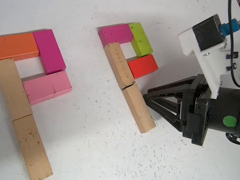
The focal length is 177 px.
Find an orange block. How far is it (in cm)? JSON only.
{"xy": [10, 49], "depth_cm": 23.3}
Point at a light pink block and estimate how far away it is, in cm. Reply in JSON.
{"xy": [48, 88], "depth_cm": 23.9}
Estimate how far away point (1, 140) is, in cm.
21.6
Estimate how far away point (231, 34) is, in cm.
20.1
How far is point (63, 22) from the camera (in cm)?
29.1
